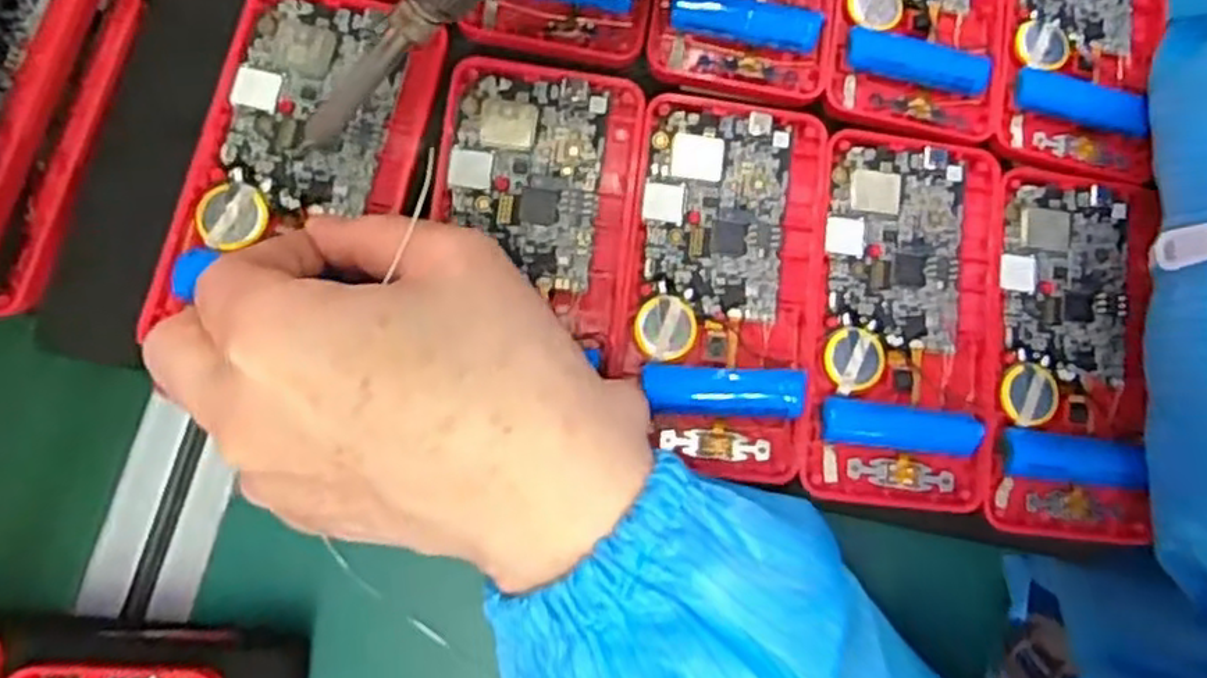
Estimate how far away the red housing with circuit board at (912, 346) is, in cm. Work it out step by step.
Edge pixels: (922, 141), (893, 508)
Physical span ≈ 12.3 cm
Span in the image = √((922 − 893)² + (508 − 141)²) = 368 px
Focal length ≈ 890 px
Distance = focal length × physical span / span in the image = 890 × 12.3 / 368 = 29.7 cm
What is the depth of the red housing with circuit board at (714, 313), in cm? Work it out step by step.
Edge pixels: (739, 105), (704, 474)
Physical span ≈ 12.1 cm
Span in the image = √((739 − 704)² + (474 − 105)²) = 371 px
Distance = focal length × physical span / span in the image = 890 × 12.1 / 371 = 29.0 cm
